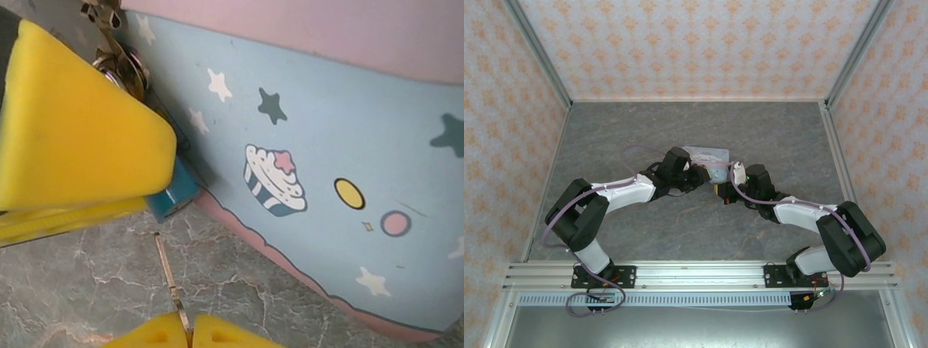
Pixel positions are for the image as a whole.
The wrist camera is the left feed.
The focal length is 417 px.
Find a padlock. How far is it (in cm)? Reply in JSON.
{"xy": [174, 191], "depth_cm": 9.4}
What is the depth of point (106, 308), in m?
0.213
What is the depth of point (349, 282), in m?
0.084
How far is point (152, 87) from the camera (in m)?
0.104
